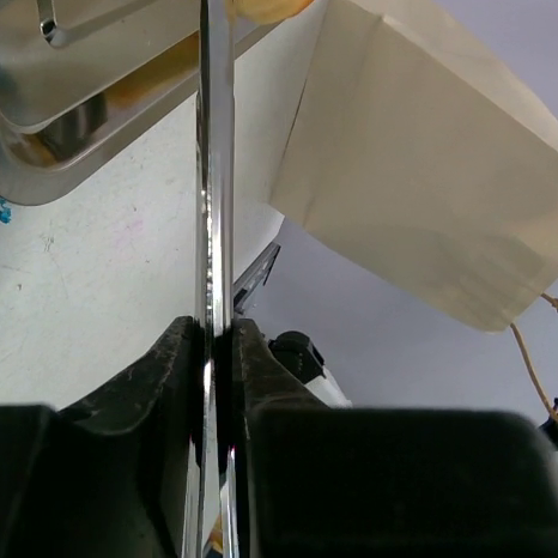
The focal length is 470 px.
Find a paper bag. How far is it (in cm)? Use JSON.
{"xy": [429, 168], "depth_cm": 38.3}
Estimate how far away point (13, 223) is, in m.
0.158
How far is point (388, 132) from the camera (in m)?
0.413
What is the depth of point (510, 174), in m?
0.327
